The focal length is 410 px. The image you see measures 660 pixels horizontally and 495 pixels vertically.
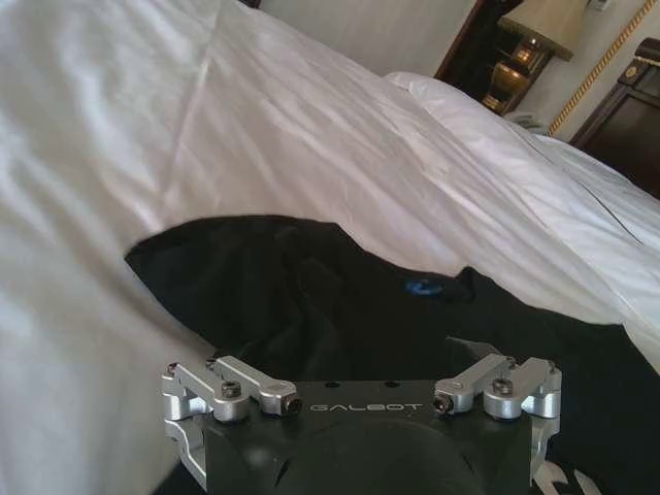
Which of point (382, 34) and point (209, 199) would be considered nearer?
point (209, 199)

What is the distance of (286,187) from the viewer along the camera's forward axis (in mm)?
405

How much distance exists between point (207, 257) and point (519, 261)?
0.439m

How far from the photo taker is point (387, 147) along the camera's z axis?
0.655 meters

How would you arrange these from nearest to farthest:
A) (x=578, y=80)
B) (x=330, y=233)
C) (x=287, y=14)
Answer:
1. (x=330, y=233)
2. (x=578, y=80)
3. (x=287, y=14)

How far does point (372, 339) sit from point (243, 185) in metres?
0.180

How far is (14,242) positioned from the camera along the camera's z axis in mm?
205

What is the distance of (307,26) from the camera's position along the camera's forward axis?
306.3cm

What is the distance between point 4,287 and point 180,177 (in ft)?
0.521

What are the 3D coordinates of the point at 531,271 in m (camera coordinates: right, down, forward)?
(0.265, 0.025, 0.538)

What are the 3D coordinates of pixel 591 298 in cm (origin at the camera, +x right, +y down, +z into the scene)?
(35.2, 6.2, 54.9)

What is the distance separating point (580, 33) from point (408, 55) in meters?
1.420

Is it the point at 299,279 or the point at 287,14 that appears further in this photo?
the point at 287,14

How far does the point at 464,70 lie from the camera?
3334 millimetres

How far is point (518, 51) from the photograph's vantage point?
2.252 m

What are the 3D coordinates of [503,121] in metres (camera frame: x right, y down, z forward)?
(0.492, -0.378, 1.159)

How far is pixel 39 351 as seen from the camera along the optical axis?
0.173 metres

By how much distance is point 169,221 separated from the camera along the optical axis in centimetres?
27.9

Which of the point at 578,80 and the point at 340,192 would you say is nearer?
the point at 340,192

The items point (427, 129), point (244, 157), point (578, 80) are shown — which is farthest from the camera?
point (578, 80)

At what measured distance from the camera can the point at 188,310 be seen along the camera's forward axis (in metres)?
0.225

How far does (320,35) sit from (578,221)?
9.566ft

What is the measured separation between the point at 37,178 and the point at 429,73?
3.654 metres
